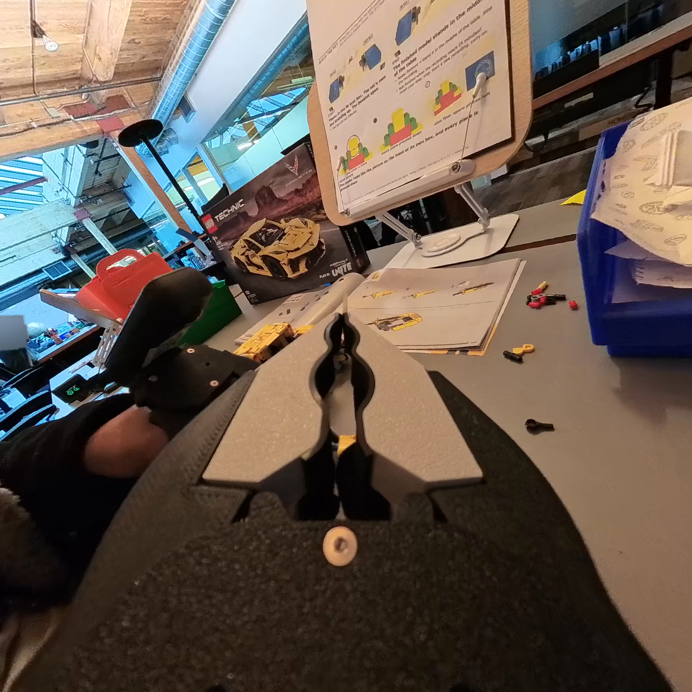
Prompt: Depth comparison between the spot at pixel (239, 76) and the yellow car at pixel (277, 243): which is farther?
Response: The spot at pixel (239, 76) is the farther one.

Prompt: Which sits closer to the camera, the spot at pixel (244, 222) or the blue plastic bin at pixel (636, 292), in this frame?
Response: the blue plastic bin at pixel (636, 292)

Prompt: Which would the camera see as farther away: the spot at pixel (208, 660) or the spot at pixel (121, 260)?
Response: I'd go with the spot at pixel (121, 260).

